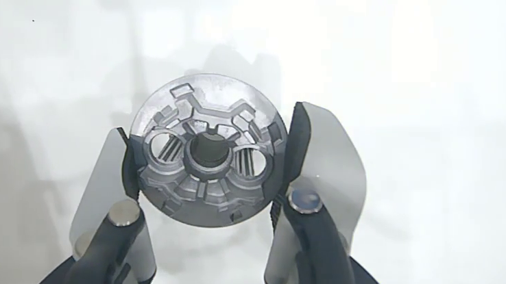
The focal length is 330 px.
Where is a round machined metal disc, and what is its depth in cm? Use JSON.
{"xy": [207, 138], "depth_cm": 11.8}
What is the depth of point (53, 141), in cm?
19.2
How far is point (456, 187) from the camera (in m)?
0.182
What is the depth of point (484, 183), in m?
0.181
